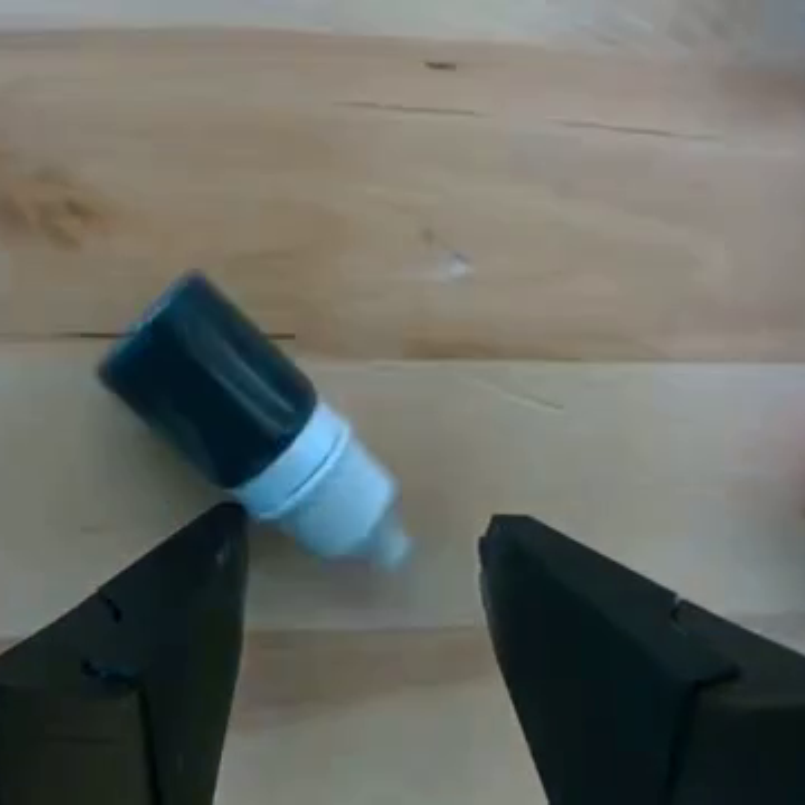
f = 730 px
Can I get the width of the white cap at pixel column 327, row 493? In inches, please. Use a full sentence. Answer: Width-wise, the white cap at pixel column 327, row 493 comes in at 0.6 inches.
